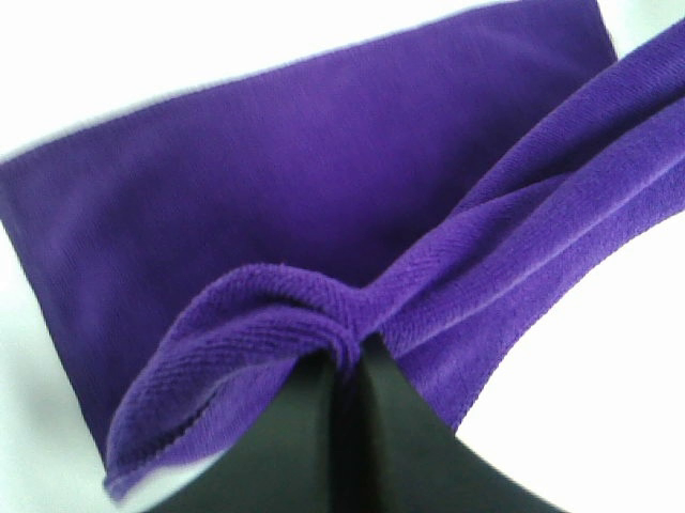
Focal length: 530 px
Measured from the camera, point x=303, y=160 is 21.8cm away.
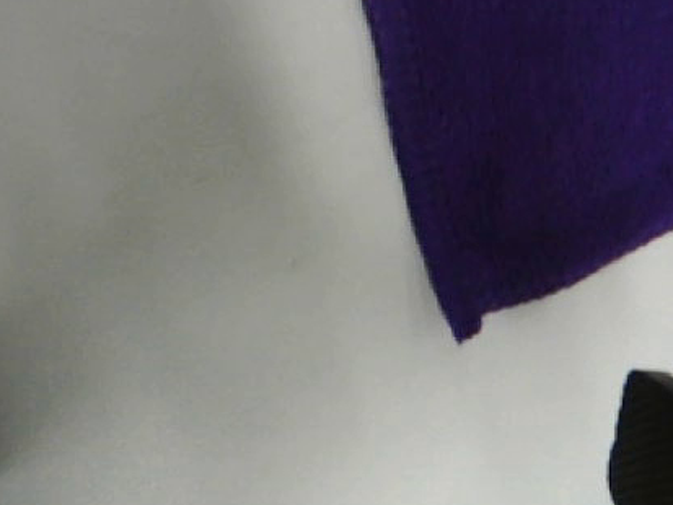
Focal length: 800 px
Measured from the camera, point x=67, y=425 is 10.8cm away.
